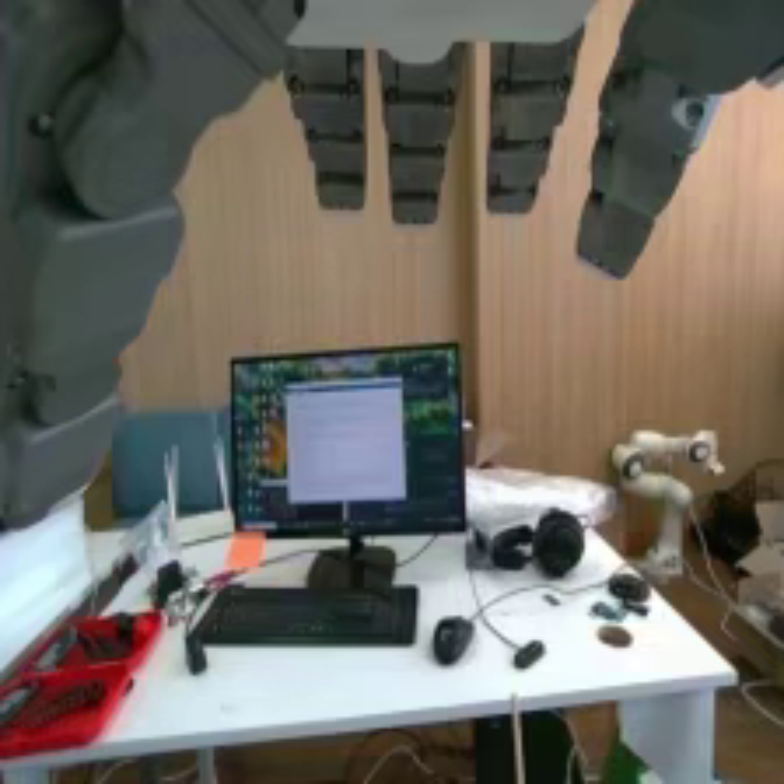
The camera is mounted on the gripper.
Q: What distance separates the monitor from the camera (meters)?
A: 1.114 m
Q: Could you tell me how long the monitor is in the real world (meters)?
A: 0.539 m
